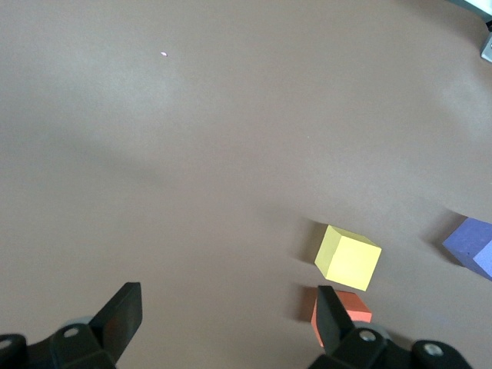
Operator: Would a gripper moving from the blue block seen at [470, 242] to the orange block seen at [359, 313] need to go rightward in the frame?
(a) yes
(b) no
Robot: (b) no
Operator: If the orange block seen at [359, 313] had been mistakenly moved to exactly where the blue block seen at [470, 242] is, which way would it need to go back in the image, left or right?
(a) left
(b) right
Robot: (a) left
